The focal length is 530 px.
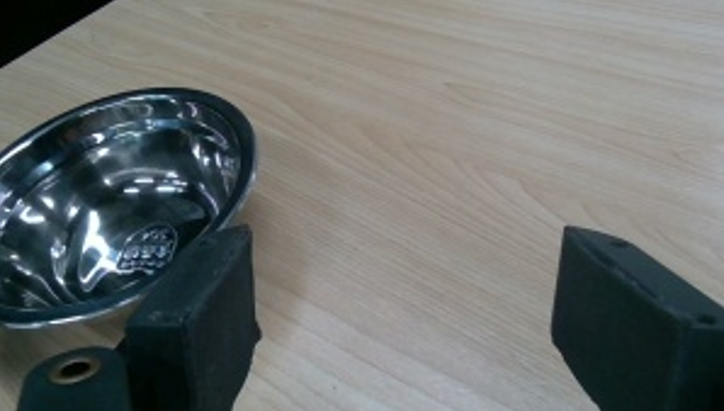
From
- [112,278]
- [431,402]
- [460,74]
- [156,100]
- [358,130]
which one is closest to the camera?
[431,402]

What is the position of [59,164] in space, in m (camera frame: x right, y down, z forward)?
(-0.147, -0.020, 0.256)

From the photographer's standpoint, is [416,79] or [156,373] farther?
[416,79]

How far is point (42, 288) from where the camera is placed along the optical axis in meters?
0.216

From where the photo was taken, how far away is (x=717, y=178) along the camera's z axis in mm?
239

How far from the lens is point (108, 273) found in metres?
0.241

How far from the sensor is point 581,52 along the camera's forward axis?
0.319 metres

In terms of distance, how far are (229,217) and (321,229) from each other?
61 mm

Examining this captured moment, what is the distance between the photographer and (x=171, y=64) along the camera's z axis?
377 millimetres

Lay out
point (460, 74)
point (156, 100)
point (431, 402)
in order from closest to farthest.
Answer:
1. point (431, 402)
2. point (156, 100)
3. point (460, 74)

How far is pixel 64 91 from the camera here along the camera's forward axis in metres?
0.374

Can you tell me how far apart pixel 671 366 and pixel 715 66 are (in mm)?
289

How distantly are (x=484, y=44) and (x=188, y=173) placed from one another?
7.82 inches

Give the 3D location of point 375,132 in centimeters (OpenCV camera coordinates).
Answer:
(0.7, -4.0, 29.3)

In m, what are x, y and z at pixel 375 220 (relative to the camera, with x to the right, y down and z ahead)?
(0.006, 0.007, 0.249)

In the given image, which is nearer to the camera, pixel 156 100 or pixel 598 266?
pixel 598 266

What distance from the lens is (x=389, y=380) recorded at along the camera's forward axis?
0.194 m

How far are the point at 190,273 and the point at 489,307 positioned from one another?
153 mm

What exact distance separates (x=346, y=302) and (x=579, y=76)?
191 mm

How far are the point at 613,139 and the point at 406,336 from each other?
0.489 ft

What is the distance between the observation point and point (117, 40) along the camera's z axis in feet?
1.358

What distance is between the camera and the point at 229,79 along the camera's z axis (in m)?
0.352
